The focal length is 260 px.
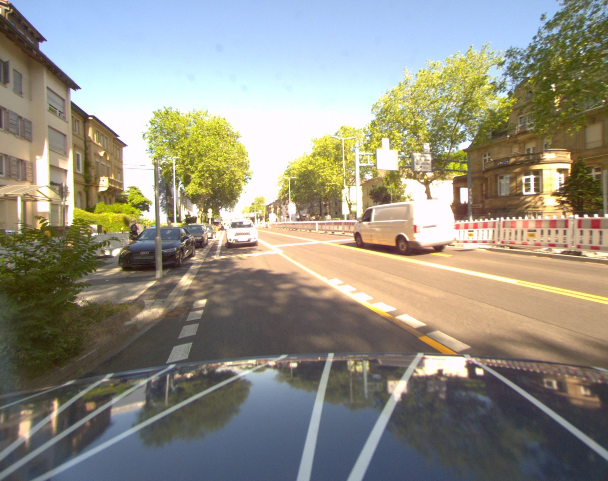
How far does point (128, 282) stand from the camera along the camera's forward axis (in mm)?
8498

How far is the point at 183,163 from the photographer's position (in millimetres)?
43294

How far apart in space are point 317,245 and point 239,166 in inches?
1318

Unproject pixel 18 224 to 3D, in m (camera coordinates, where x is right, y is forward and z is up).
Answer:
(-17.89, 18.80, 1.09)

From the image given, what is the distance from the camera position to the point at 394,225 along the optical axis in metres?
9.59

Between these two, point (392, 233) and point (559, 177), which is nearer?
point (392, 233)

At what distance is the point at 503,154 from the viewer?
29.5 m

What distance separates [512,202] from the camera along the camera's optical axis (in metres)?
24.8

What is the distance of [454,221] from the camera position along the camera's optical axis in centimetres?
768

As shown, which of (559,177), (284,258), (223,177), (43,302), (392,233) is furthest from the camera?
(223,177)

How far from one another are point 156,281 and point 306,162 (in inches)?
1949

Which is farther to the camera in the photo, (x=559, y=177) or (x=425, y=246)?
(x=559, y=177)

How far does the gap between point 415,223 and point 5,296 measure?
28.7ft

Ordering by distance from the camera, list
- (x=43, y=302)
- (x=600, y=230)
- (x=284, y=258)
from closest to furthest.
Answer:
(x=43, y=302) < (x=600, y=230) < (x=284, y=258)

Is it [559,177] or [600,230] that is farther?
[559,177]

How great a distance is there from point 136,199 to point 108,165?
15.2ft

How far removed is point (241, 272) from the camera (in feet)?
30.1

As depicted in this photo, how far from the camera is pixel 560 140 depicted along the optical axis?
23654mm

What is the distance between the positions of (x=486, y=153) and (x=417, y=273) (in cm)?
3835

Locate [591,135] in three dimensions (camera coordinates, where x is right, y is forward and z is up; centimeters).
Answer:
(2721, 2148, 985)

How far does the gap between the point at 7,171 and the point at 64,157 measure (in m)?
4.97

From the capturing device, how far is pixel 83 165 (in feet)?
89.1

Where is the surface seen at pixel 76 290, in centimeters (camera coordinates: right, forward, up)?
(-261, 343, -56)
